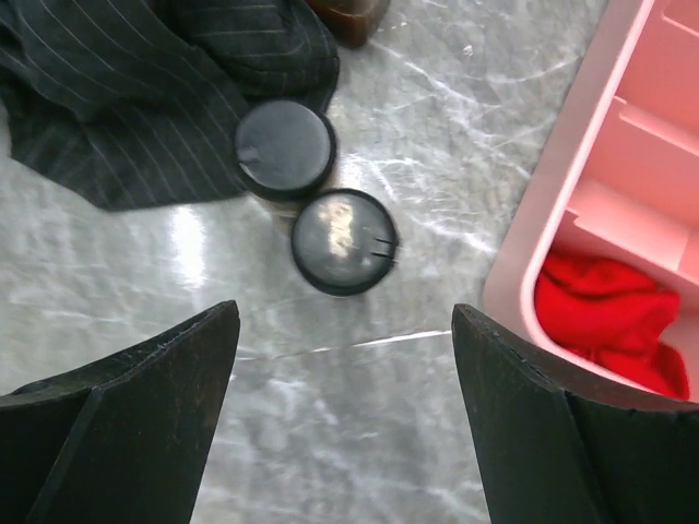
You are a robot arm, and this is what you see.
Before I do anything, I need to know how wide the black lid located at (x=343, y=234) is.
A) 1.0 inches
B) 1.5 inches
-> B
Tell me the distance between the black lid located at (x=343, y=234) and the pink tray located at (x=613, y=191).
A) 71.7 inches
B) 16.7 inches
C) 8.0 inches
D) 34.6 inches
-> C
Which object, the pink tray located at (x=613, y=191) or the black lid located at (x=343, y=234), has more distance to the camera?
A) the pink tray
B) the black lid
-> A
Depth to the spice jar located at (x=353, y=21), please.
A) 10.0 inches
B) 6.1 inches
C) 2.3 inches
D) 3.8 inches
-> A
